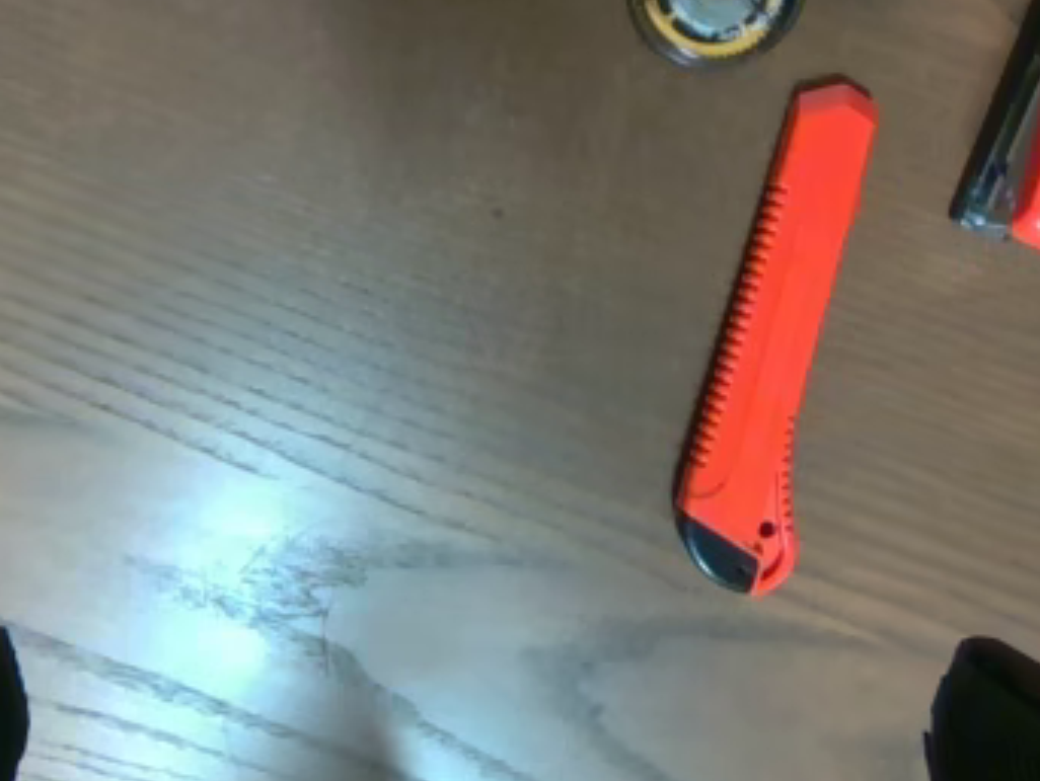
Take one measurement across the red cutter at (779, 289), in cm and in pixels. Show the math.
Physical size ≈ 14.4 cm
Edges: (725, 585), (817, 89)
Apparent size = √((817 - 725)² + (585 - 89)²) = 504 px
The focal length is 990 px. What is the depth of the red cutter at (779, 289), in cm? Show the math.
Depth = focal length · physical size / apparent size = 990 · 14.4 / 504 = 28.3 cm
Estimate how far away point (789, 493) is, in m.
0.29
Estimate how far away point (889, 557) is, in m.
0.30
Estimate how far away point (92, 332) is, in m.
0.28
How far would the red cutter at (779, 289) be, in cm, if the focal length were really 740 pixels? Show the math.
Depth = focal length · physical size / apparent size = 740 · 14.4 / 504 = 21.1 cm
